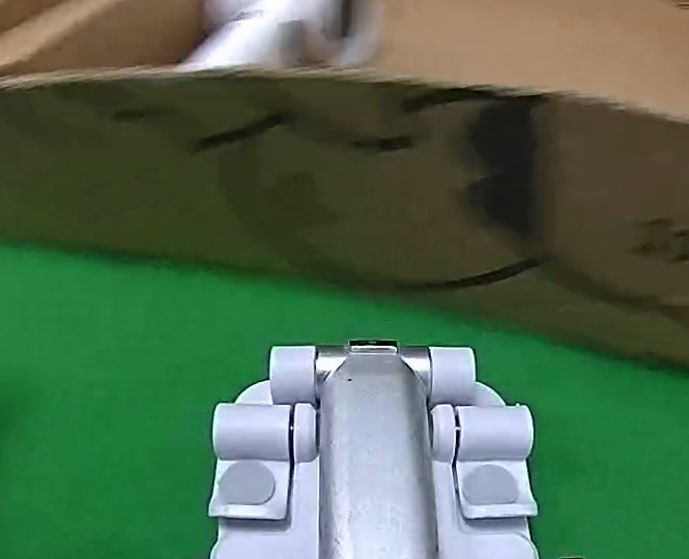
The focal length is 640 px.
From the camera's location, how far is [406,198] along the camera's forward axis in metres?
0.148

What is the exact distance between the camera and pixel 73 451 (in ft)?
0.480

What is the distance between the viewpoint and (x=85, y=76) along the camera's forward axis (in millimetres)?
146

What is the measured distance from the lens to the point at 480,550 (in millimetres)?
112

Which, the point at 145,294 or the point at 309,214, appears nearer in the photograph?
the point at 309,214

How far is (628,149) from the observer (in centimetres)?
11.9

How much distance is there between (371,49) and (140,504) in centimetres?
23.9

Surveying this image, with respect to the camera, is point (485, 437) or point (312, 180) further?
point (312, 180)

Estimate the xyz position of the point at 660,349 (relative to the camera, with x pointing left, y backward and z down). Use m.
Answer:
(-0.085, -0.155, 0.016)

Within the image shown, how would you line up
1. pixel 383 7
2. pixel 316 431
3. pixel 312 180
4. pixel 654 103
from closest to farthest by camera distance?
pixel 316 431 < pixel 312 180 < pixel 654 103 < pixel 383 7

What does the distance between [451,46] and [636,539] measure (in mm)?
250

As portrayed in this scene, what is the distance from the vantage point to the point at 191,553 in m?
0.126

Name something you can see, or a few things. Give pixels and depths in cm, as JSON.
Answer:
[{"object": "green tablecloth", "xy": [46, 433], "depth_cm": 15.1}, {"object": "brown cardboard box", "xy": [377, 184], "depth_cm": 14.8}]

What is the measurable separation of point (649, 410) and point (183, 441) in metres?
0.119

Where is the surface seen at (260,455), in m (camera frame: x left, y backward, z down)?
(0.017, -0.122, 0.035)

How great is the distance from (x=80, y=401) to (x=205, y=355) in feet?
0.120

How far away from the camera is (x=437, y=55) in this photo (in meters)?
0.292

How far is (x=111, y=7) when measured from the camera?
7.93 inches
